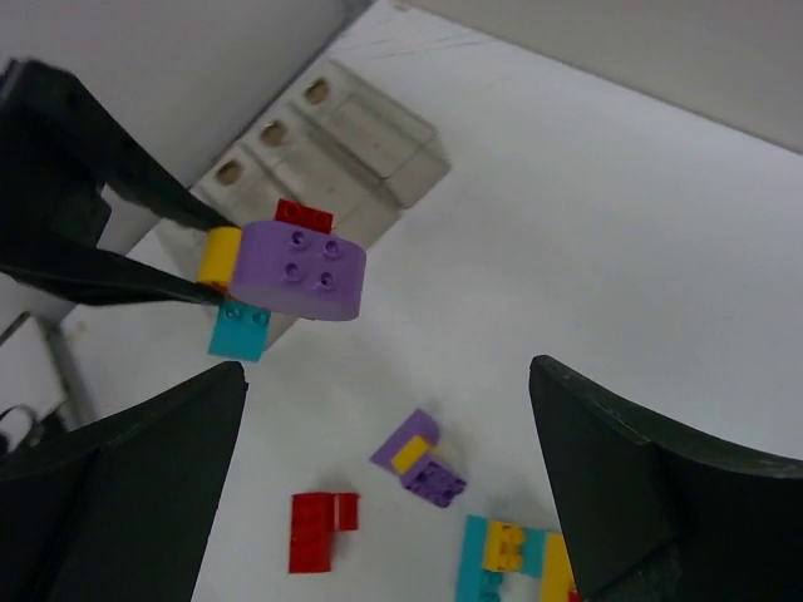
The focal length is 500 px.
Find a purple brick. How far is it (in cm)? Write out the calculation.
Location: (294, 270)
Edges: (238, 257), (361, 286)
Span in pixels = √((361 - 238)² + (286 - 257)²) = 126 px
Actual span ≈ 5.7 cm
Distance from the camera = focal length × actual span / span in pixels = 500 × 5.7 / 126 = 22.6 cm
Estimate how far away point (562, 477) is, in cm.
11.9
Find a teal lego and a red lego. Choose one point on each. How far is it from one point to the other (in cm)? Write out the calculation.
Teal lego: at (241, 326), depth ≈ 29.7 cm
Red lego: at (296, 213), depth ≈ 26.3 cm
Difference across the image ≈ 7.4 cm
Depth difference = 29.7 - 26.3 = 3.4 cm
Total distance = √(difference across the image² + depth difference²) = √(7.4² + 3.4²) = 8.1 cm
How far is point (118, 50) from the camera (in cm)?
66.2
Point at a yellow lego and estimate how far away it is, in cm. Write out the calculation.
Location: (506, 536)
Edges: (501, 571), (508, 524)
Span in pixels = √((508 - 501)² + (571 - 524)²) = 48 px
Actual span ≈ 3.1 cm
Distance from the camera = focal length × actual span / span in pixels = 500 × 3.1 / 48 = 32.3 cm
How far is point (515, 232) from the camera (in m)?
0.504
